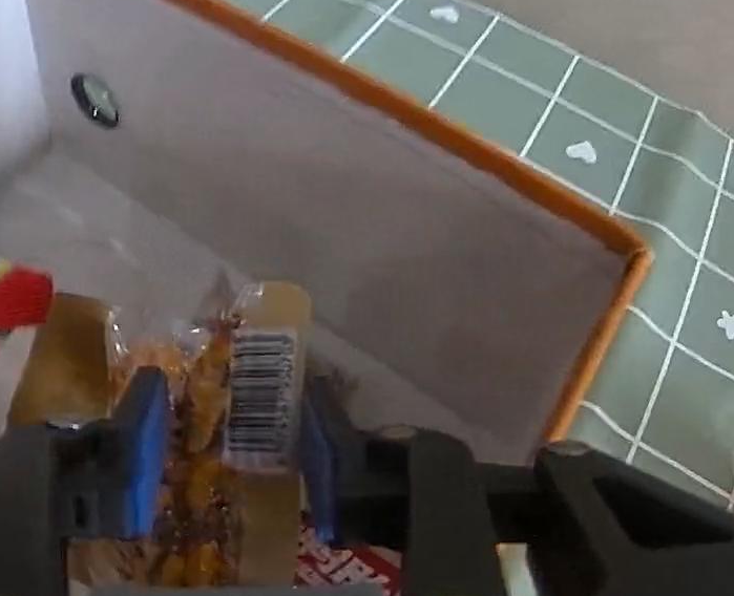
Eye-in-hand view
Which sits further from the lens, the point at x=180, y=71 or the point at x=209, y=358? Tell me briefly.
the point at x=180, y=71

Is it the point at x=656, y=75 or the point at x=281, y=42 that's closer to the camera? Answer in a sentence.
It's the point at x=281, y=42.

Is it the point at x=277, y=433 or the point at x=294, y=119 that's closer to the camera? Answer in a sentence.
I'd say the point at x=277, y=433.

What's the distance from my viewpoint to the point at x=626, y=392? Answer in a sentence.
It's about 0.286 m away.

